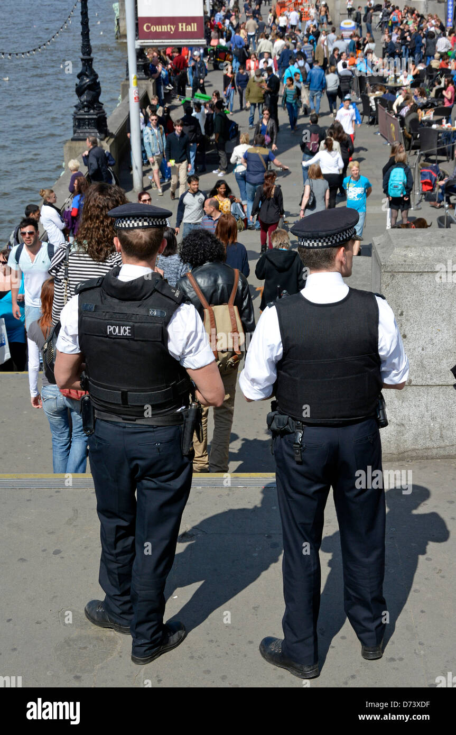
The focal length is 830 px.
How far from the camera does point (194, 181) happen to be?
1264cm

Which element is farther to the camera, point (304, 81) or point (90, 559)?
point (304, 81)

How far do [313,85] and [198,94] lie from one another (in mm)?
4393

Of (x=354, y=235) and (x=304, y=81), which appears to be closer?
(x=354, y=235)

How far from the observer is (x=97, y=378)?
3434 mm

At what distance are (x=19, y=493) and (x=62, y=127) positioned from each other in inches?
1204

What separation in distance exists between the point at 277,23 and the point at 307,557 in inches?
1513

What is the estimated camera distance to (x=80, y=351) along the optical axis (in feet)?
11.5

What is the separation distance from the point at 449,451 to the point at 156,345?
2.79 metres

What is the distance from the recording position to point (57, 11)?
7981 cm

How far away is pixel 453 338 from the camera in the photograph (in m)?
5.08

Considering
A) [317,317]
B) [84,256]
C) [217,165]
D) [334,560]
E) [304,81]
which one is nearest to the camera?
[317,317]

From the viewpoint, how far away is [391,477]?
5.10 metres

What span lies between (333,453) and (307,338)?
48cm

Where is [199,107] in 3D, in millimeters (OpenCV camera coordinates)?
(-666, -6078, 19297)

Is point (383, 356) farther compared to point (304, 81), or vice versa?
point (304, 81)

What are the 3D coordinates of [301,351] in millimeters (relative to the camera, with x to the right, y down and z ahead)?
(283, -60, 3188)

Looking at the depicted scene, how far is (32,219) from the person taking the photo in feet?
26.5

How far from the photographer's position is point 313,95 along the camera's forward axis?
24188 millimetres

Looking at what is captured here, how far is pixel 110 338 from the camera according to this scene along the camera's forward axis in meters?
3.30

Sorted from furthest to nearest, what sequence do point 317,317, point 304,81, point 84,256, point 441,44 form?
point 441,44 → point 304,81 → point 84,256 → point 317,317

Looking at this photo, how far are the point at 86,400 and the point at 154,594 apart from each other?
0.87m

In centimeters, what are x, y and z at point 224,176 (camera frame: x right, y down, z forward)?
(-9, -447, 1933)
